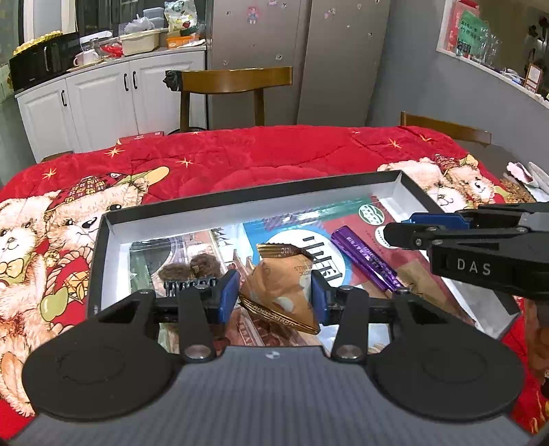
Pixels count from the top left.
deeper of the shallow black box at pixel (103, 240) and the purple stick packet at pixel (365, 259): purple stick packet
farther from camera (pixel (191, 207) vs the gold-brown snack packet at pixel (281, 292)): pixel (191, 207)
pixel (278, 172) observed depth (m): 0.314
